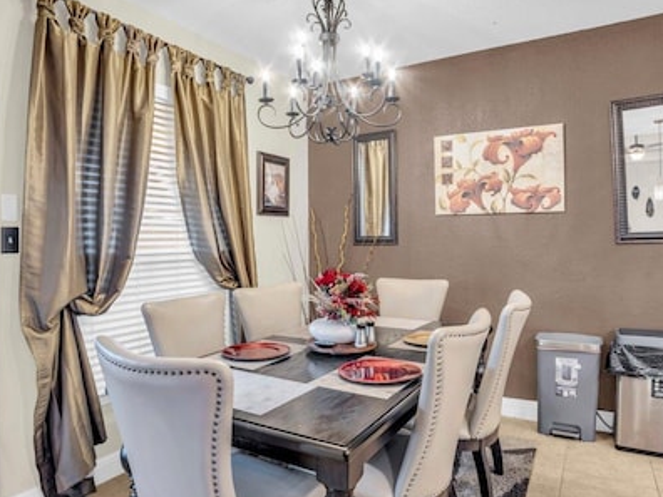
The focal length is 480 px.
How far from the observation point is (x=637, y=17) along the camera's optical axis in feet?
10.5

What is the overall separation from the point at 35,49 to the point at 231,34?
1416 mm

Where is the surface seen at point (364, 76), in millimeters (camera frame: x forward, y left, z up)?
(2164, -144, 781)

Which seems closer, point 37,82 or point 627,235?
point 37,82

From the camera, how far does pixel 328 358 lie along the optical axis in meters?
2.19

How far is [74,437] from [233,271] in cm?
147

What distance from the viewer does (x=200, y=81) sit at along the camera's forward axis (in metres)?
3.31

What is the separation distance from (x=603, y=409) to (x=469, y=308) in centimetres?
109

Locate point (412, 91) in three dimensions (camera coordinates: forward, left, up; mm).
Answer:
(3960, -662, 1299)

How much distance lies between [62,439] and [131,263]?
0.94 metres

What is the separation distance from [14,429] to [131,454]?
1.33 metres

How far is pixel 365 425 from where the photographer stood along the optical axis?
1438 mm

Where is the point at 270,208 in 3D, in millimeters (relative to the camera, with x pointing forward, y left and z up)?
(3988, 517, 339)

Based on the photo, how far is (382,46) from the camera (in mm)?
3493

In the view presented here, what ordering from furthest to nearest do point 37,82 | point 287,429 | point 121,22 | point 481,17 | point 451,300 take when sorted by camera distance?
point 451,300
point 481,17
point 121,22
point 37,82
point 287,429

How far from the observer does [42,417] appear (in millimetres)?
2274

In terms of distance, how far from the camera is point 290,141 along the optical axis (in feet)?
13.9

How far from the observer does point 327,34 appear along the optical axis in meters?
2.35

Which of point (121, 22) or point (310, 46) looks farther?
point (310, 46)

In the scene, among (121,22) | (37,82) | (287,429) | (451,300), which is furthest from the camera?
(451,300)

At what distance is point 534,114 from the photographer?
3536 millimetres

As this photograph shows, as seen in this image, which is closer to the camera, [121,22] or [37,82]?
[37,82]

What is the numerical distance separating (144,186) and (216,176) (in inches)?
25.5
